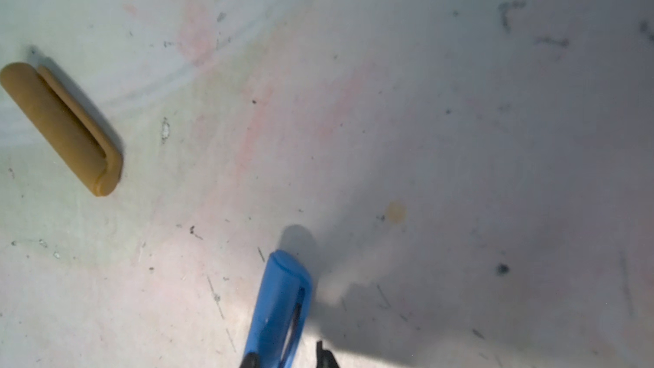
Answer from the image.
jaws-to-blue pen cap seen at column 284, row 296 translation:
Right by 0 cm, then up by 2 cm, then forward by 1 cm.
